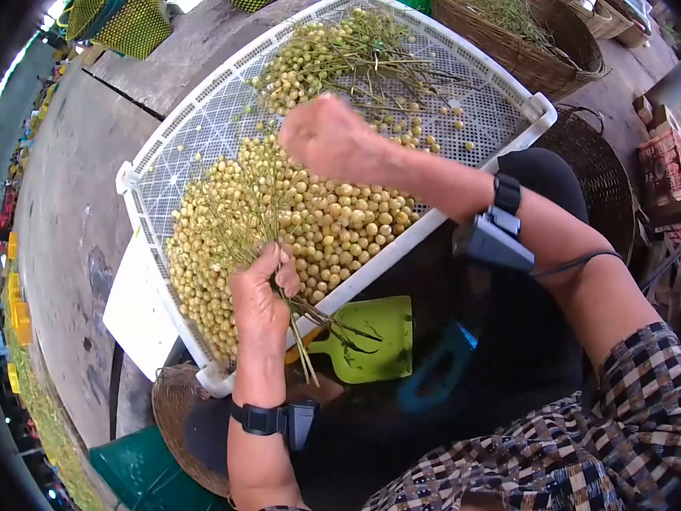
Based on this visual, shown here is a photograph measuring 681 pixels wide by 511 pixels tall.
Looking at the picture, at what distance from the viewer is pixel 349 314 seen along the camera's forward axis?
0.70 m

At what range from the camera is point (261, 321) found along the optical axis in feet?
0.85

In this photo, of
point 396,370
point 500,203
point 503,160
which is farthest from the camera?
point 396,370

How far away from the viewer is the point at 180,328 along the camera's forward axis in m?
0.41

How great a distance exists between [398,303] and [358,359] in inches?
7.72

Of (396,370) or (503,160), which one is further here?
(396,370)

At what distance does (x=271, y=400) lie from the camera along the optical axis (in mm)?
251

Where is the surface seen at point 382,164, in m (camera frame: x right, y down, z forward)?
(0.032, -0.072, 0.195)

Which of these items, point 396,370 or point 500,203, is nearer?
point 500,203

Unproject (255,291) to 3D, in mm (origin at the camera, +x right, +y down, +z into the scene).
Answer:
(-88, 37, 260)

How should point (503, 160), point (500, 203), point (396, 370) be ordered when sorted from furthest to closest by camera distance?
point (396, 370) > point (503, 160) > point (500, 203)

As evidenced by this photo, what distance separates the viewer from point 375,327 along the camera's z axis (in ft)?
2.29

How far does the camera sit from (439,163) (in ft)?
0.62

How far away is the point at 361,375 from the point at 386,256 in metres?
0.47

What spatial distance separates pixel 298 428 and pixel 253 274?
0.18 metres

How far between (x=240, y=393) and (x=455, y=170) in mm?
307

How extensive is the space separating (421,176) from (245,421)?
306mm

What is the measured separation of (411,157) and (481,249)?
0.09 metres

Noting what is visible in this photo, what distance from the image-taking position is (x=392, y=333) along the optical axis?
27.12 inches

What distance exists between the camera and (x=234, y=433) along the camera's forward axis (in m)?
0.24

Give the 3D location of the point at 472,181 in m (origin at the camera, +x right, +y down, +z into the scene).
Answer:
(0.104, -0.060, 0.184)

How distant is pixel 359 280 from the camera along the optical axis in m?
0.35
